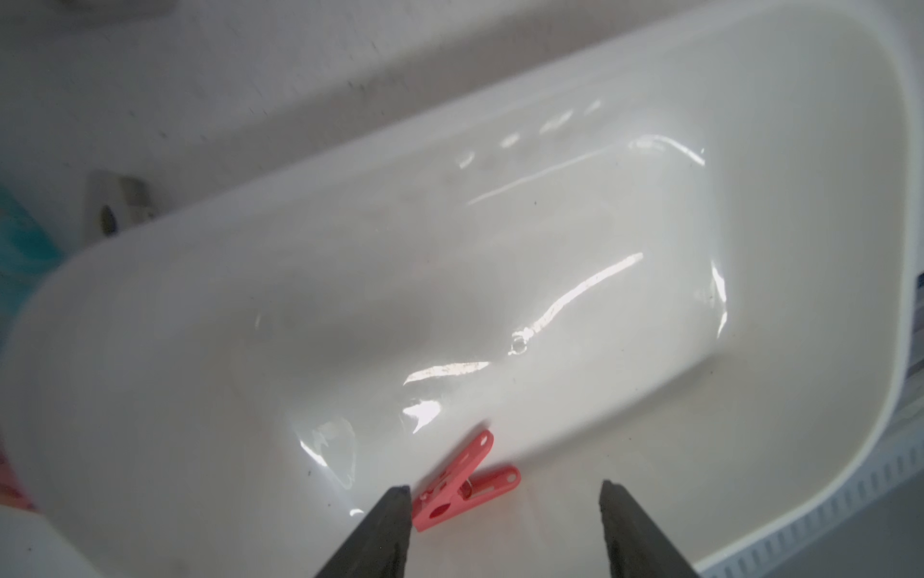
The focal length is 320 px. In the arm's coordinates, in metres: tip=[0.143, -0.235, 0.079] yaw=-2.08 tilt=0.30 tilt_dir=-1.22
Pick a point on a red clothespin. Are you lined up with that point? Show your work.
Red clothespin: pixel (457, 492)
Spot straight below the gripper: (455, 379)
Gap right in the image ≈ -0.001 m
Gap up in the image ≈ -0.057 m
Image right, in the arm's axes = (cos(yaw), sin(yaw)) = (cos(-2.08), sin(-2.08)) = (-0.487, -0.873)
Image up, in the arm's axes = (-sin(yaw), cos(yaw)) = (0.873, -0.487)
Move = gap right × image right + gap up × image up = -0.001 × (-0.487, -0.873) + (-0.057) × (0.873, -0.487) = (-0.049, 0.029) m
Goal = tip + move = (0.143, -0.235) + (-0.049, 0.029) = (0.094, -0.206) m
Distance to move = √((-0.049)² + 0.029²) = 0.057 m
Lined up (within 0.02 m)? 0.057 ≥ 0.02, so no
